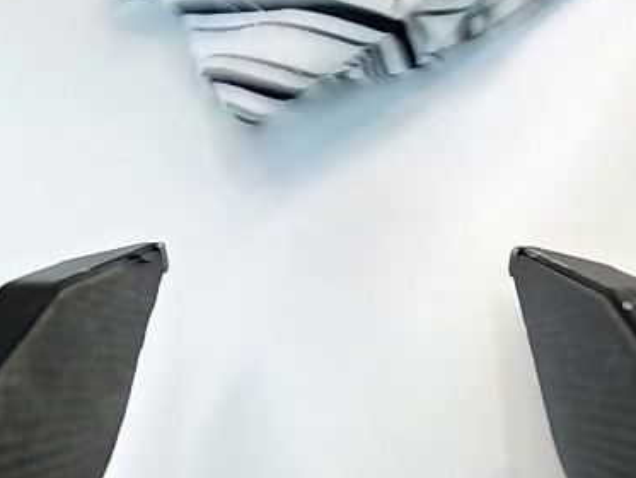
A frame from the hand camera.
1. What's the depth to point column 618, row 355 in centimeters? Return JSON.
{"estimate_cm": 6.1}
2. Estimate depth: point column 52, row 427. Measure in centimeters. Return JSON.
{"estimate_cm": 6.7}
3. What distance is point column 432, row 57 from the camera at in centimeters? Return JSON.
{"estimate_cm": 15.5}
